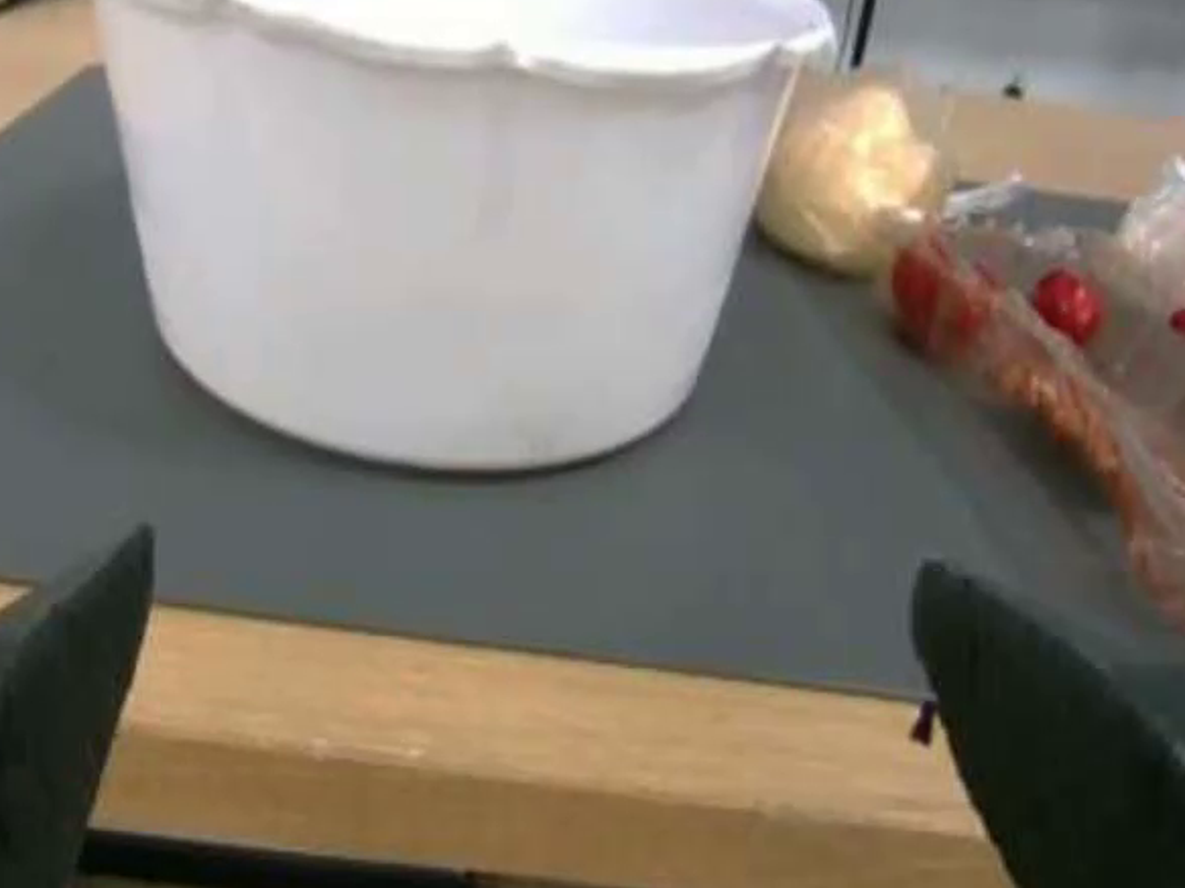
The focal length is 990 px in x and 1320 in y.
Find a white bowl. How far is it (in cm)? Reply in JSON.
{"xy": [450, 143], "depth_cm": 22.7}
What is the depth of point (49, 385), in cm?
29.6
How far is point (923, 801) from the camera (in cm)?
21.5
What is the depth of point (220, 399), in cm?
29.8
